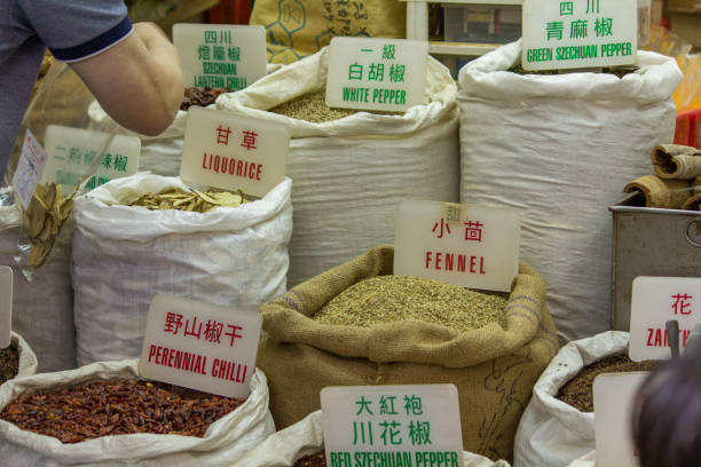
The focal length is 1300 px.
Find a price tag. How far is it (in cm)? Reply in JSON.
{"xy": [457, 244], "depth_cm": 244.7}
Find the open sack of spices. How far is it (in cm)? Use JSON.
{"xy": [564, 164], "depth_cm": 250.7}
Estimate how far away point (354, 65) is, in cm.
278.5
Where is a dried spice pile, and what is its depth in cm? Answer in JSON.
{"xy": [412, 303], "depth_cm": 229.3}
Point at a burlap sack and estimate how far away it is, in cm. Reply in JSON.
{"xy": [409, 353], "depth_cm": 215.7}
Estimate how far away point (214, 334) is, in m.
2.228
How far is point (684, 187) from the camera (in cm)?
239.3
